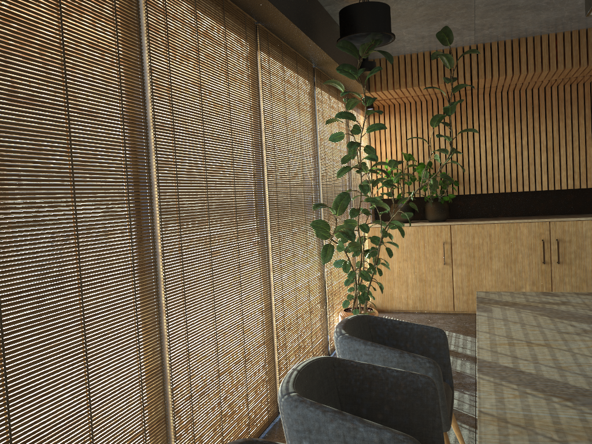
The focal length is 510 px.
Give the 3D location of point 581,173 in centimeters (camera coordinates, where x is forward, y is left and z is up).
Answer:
(704, -392, 66)

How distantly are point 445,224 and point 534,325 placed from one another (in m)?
4.30

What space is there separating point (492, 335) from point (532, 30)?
4551 millimetres

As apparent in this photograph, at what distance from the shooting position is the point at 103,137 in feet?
7.33

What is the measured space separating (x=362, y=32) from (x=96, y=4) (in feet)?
8.48

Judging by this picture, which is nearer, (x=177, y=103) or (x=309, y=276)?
(x=177, y=103)

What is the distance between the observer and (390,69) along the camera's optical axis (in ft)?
22.0

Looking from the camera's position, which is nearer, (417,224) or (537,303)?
(537,303)

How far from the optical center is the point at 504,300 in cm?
355

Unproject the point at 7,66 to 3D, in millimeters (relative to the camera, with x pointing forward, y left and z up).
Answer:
(1784, 1005, 540)

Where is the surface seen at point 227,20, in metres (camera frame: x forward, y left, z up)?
(3.43, 0.46, 1.35)

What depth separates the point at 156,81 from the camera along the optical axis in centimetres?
263

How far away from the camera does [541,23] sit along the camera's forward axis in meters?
5.66

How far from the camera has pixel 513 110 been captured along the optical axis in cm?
728

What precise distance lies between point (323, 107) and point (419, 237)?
2.63 meters

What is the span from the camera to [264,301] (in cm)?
384

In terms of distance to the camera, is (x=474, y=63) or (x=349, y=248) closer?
(x=349, y=248)

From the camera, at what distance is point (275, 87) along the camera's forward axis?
4.22m

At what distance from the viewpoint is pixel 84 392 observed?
2.07 metres

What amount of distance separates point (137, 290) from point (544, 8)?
494 cm

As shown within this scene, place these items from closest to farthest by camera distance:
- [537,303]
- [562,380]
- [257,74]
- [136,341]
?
[562,380] → [136,341] → [537,303] → [257,74]

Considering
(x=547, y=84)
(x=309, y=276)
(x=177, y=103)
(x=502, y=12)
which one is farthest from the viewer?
(x=547, y=84)

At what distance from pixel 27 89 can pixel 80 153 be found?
1.07 feet
